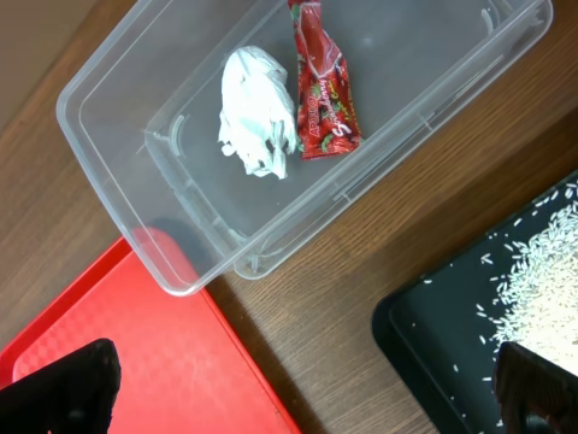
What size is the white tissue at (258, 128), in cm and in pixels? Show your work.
Actual size ~ 10.4 cm
Edge pixels: (258, 48), (258, 176)
Size in pixels = 176 - 48 = 128 px
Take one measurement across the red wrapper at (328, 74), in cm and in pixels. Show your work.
Actual size ~ 4.0 cm
Edge pixels: (299, 80), (347, 71)
Size in pixels = sqrt((347 - 299)**2 + (80 - 71)**2) = 49 px
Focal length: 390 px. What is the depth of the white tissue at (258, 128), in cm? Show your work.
Distance = focal length * actual size / size in pixels = 390 * 10.4 / 128 = 31.7 cm
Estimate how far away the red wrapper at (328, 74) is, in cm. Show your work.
Distance = focal length * actual size / size in pixels = 390 * 4.0 / 49 = 31.8 cm
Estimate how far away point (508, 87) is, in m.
0.29
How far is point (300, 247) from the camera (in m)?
0.34
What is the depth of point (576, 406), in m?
0.07
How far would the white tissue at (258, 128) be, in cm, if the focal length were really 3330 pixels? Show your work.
Distance = focal length * actual size / size in pixels = 3330 * 10.4 / 128 = 270.6 cm
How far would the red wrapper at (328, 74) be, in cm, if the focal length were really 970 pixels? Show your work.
Distance = focal length * actual size / size in pixels = 970 * 4.0 / 49 = 79.2 cm
